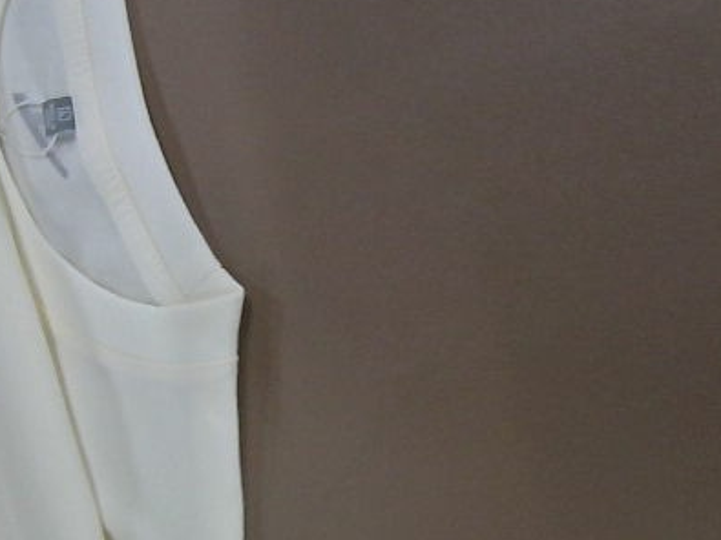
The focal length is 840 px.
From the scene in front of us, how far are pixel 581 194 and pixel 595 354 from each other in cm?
4.7

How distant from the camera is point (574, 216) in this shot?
247mm

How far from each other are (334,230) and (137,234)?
0.241 feet

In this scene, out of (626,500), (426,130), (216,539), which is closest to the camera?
(626,500)

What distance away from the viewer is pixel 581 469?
9.74 inches

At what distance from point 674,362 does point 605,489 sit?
43 millimetres

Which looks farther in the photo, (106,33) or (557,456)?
(106,33)

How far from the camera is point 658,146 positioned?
0.239m

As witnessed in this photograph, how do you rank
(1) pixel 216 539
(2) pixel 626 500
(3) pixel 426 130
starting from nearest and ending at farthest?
(2) pixel 626 500
(3) pixel 426 130
(1) pixel 216 539

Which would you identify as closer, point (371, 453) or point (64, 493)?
point (371, 453)

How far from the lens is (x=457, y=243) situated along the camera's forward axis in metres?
0.260

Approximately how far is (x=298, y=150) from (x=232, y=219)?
1.31 inches

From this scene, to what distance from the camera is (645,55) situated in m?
0.240

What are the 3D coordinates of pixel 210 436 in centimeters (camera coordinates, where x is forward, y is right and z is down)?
(28.8, -5.1, 5.7)

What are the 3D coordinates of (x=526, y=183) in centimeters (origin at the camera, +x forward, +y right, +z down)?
(25.2, 5.0, -2.6)

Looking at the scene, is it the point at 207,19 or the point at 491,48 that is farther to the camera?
the point at 207,19

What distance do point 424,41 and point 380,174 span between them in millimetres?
44

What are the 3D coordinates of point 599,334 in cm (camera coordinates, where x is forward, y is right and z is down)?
(24.5, 7.0, 1.9)

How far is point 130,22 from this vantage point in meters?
0.305

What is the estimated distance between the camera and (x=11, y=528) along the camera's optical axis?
313mm

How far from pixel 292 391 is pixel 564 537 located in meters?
0.098

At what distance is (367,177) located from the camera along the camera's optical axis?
0.889ft

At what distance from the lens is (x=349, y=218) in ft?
0.898
